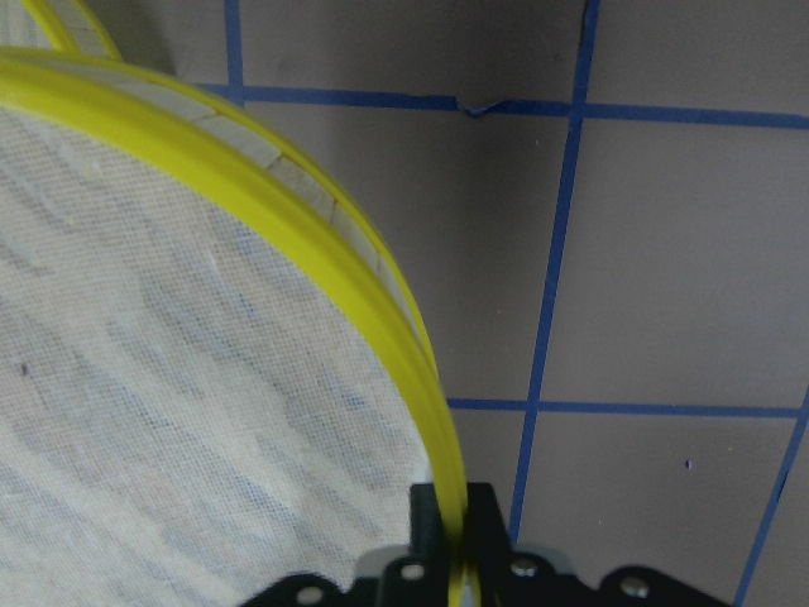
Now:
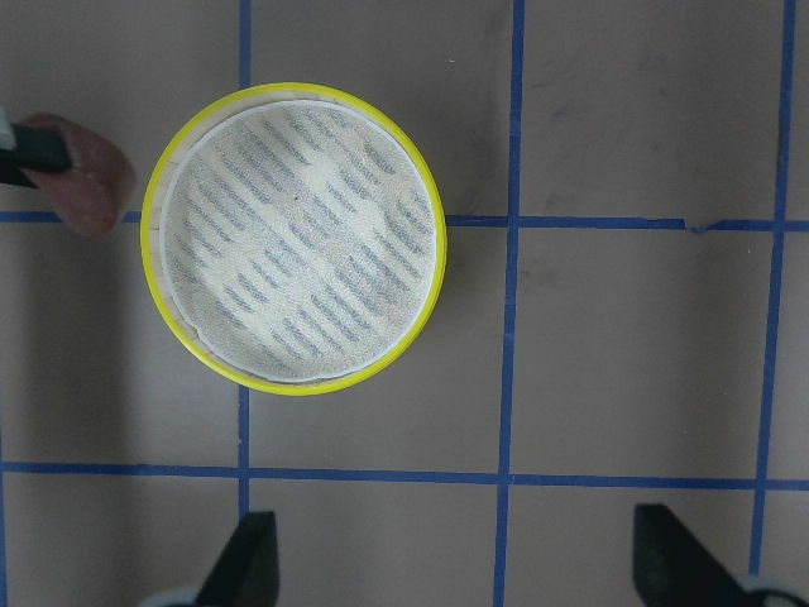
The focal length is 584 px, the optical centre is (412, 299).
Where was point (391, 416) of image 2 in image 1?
hidden
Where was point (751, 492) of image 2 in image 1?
[522, 410]
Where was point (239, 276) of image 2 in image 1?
out of view
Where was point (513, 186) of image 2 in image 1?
[233, 43]
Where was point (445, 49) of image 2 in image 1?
out of view
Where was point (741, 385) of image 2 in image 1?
[517, 300]
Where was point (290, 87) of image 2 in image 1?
out of view
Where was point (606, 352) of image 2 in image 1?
hidden
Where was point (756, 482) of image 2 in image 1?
[528, 401]
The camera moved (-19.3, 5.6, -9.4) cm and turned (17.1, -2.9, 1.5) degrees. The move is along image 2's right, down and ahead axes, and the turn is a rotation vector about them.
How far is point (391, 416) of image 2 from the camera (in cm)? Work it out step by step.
In image 1: hidden, so can't triangulate
Depth ≈ 54.5 cm
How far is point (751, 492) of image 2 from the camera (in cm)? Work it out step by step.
In image 1: (522, 410)
Lens distortion: small
Corrected for the turn = (522, 410) rotated by (-17.1, 2.9, -1.5) degrees = (573, 606)
Parallax in x = 573 − 751 = -178 px
Pixels from centre = 573 − 412 = 161 px
Depth = (focal length × move right − pixels from centre × move ahead) / parallax = (584 × (-19.3) − 161 × (-9.4)) / (-178) = (-11271.2 − (-1513.4)) / (-178) = -9757.8 / (-178) = 54.8 cm
